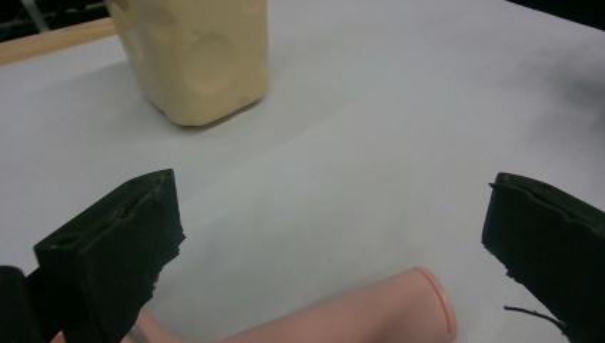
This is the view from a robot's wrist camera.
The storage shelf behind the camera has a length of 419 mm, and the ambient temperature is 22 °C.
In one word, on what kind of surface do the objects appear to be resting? Table
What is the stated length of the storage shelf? 419 mm
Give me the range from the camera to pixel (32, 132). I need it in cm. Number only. 21.6
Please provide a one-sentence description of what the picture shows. Two dark gripper fingers are positioned above a white surface that holds a pink cylindrical object and a cream-coloured container-like object.
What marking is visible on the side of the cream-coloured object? Round, shallow indentations
